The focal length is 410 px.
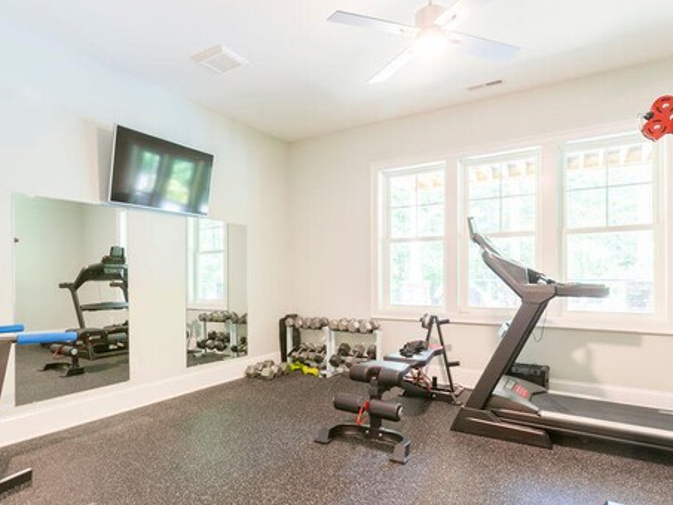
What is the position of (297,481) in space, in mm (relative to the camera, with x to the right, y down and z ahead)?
(-232, 1333, 2326)

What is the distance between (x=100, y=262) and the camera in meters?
3.38

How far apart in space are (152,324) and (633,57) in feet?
16.5

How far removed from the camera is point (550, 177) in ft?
14.6

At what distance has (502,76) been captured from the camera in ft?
13.8

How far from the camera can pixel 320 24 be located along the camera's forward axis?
10.4ft

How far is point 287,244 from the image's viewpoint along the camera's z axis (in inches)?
229

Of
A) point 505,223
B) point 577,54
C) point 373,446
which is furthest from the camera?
point 505,223

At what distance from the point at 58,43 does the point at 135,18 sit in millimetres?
796

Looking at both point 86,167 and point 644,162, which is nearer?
point 86,167

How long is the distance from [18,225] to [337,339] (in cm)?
377

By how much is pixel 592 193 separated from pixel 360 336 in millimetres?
2907

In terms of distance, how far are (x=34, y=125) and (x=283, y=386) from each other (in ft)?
11.1

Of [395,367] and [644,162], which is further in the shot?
[644,162]

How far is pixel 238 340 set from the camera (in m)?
4.86

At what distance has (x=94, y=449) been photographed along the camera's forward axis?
8.68 ft

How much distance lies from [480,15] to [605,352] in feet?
10.5

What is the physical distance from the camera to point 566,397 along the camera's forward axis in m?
3.69

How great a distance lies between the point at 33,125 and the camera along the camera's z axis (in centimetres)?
296

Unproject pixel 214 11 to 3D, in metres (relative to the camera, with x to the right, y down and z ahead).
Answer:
(-0.89, -1.73, 2.92)

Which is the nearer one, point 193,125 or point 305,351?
point 193,125

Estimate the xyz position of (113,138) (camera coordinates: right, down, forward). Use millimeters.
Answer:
(-1983, -1007, 3469)

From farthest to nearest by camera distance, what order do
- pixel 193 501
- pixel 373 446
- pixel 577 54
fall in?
1. pixel 577 54
2. pixel 373 446
3. pixel 193 501
